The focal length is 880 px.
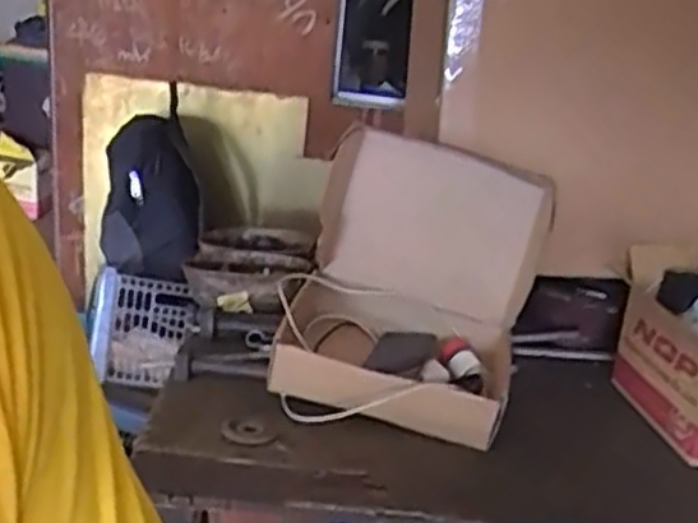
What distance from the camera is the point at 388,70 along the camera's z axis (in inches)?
84.37

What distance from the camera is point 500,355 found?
1118 mm

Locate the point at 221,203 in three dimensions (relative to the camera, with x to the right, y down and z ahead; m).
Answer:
(-0.265, -0.120, 1.834)

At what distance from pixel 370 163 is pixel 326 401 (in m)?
0.34

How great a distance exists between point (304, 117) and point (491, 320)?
77.0 centimetres

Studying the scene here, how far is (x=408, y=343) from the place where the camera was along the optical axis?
3.845ft

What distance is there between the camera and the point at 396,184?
3.832ft

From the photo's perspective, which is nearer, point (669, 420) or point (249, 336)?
point (669, 420)

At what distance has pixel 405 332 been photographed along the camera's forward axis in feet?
3.87

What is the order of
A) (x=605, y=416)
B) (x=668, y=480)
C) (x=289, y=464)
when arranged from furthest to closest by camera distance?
(x=605, y=416), (x=668, y=480), (x=289, y=464)

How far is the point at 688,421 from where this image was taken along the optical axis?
1.04 m

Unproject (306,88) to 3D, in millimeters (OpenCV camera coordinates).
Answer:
(-84, -343, 1755)

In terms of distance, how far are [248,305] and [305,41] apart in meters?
0.67

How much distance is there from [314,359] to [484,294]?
0.881 feet

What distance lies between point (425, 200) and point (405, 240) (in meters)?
0.06

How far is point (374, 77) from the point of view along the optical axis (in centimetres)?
216.1

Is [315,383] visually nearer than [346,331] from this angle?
Yes

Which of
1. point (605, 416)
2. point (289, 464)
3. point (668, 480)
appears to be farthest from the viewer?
point (605, 416)

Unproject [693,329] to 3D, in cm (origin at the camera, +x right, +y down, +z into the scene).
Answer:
(40.7, 8.1, 104.2)

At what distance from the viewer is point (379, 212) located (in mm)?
1180

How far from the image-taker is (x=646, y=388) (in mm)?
1122

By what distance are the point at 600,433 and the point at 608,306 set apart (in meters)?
0.19

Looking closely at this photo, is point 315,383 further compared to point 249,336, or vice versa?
point 249,336
